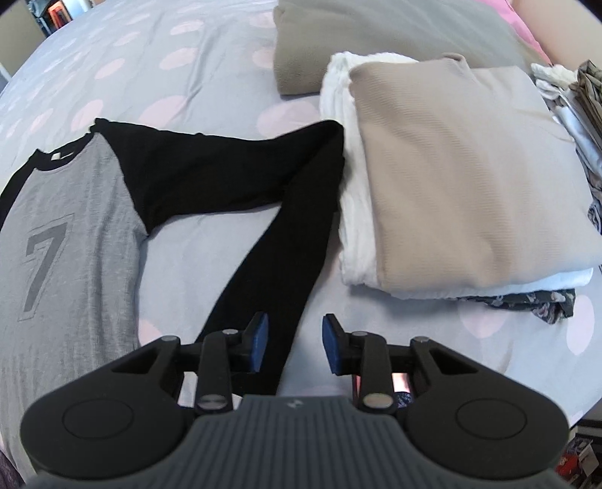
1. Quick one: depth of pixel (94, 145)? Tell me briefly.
Approximately 0.280m.
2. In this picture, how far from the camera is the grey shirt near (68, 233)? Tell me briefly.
The grey shirt near (68, 233) sits about 0.241m away.
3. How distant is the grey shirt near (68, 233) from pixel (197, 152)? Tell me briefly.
Roughly 0.178m.
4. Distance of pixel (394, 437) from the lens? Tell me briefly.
Roughly 0.044m.
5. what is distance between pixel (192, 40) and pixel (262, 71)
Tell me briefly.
Best guess: 0.209m.
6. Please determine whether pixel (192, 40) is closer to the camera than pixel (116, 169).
no
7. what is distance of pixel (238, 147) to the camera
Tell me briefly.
Roughly 0.249m from the viewpoint.
